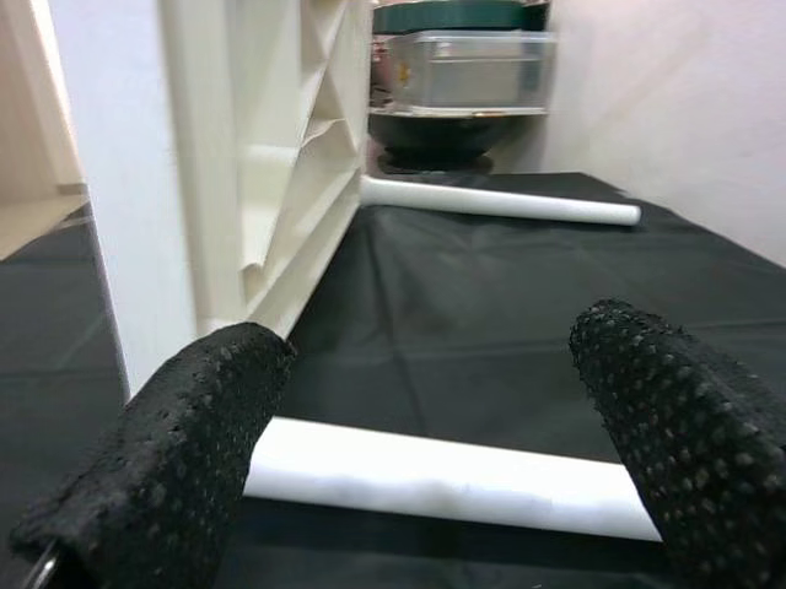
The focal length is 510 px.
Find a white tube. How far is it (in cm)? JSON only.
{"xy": [394, 479], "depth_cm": 21.9}
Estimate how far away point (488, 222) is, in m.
0.662
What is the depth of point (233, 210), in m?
0.197
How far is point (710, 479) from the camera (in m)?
0.065
